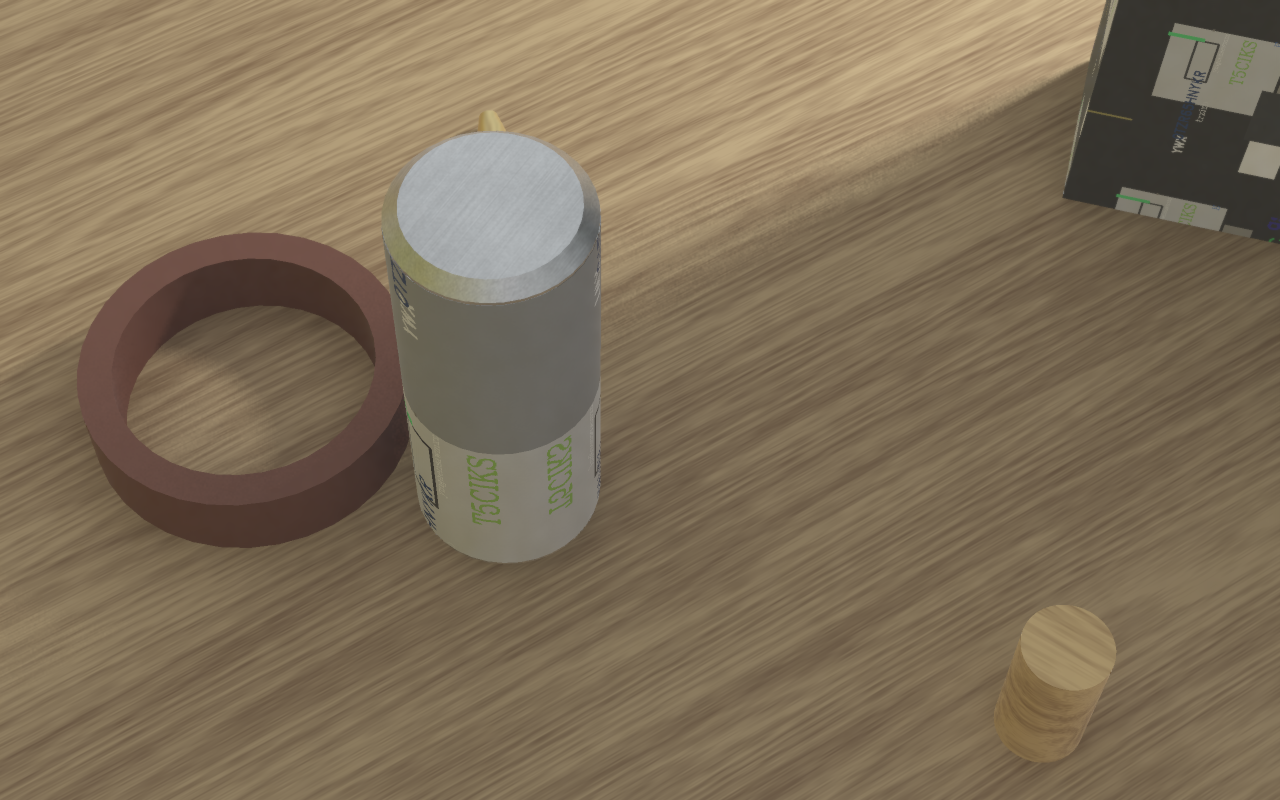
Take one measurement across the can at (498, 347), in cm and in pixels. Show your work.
True span: about 5.1 cm
Opposite edges: (398, 347), (600, 347)
Apparent span = 600 - 398 = 202 px
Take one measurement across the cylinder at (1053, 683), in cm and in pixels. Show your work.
True span: about 2.4 cm
Opposite edges: (1010, 664), (1096, 702)
Apparent span = sqrt((1096 - 1010)^2 + (702 - 664)^2) = 94 px
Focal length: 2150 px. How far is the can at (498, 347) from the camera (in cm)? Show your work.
Distance from the camera = focal length * true span / apparent span = 2150 * 5.1 / 202 = 54.3 cm
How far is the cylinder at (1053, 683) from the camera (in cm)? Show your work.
Distance from the camera = focal length * true span / apparent span = 2150 * 2.4 / 94 = 54.9 cm
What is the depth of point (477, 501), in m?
0.58
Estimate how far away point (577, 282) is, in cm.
51.5
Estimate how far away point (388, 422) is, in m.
0.61
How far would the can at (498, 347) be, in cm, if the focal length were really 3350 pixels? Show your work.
Distance from the camera = focal length * true span / apparent span = 3350 * 5.1 / 202 = 84.6 cm
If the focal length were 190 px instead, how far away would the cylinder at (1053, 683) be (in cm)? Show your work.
Distance from the camera = focal length * true span / apparent span = 190 * 2.4 / 94 = 4.9 cm
